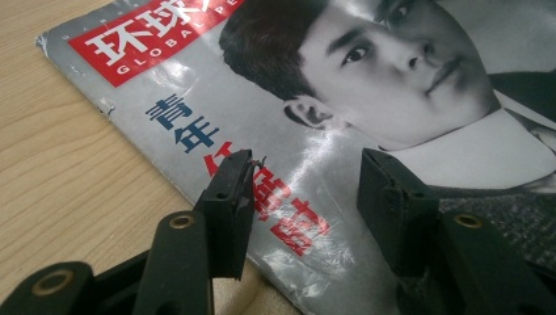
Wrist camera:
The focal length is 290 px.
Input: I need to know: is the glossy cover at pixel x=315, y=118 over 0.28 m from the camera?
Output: no
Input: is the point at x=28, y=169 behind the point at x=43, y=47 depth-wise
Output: no
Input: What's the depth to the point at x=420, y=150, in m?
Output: 0.119 m
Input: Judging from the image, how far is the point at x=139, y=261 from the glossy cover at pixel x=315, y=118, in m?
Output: 0.090 m
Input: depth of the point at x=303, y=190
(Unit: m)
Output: 0.111 m
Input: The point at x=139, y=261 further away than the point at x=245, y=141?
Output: no
